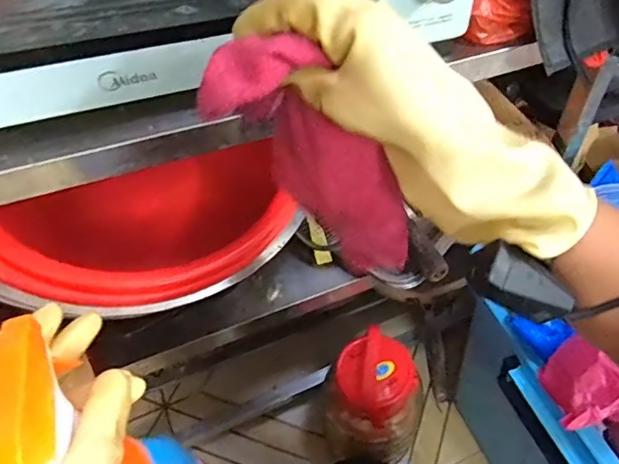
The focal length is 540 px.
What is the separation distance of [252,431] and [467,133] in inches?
30.27

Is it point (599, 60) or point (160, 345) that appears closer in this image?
point (599, 60)

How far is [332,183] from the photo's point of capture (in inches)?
14.50

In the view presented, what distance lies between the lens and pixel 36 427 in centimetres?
26.6

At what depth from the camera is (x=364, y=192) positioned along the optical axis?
14.62 inches

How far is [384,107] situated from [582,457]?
0.444 metres

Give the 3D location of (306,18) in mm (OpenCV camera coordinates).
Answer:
(-1, -121, 304)

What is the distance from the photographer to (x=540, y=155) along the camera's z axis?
0.316 m

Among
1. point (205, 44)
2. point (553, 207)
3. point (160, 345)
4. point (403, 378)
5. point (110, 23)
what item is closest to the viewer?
point (553, 207)

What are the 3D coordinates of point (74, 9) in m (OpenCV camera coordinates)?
(-0.209, -0.201, 0.508)

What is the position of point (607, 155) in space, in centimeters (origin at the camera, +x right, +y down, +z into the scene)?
(57.8, -14.8, 97.5)

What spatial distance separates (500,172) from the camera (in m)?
0.312

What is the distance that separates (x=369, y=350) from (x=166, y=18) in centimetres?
49.1

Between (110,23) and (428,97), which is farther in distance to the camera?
(110,23)

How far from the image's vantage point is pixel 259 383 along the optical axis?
1022mm

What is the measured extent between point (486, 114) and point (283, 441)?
76.2cm

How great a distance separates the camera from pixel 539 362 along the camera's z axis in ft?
1.874

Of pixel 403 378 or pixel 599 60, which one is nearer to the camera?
pixel 599 60

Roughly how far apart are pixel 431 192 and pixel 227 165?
0.350 m

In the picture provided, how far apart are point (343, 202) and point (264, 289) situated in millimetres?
364

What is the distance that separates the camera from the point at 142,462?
0.340 m

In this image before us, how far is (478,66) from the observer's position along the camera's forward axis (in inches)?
20.33

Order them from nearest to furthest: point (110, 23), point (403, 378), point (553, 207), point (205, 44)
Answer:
point (553, 207)
point (205, 44)
point (110, 23)
point (403, 378)
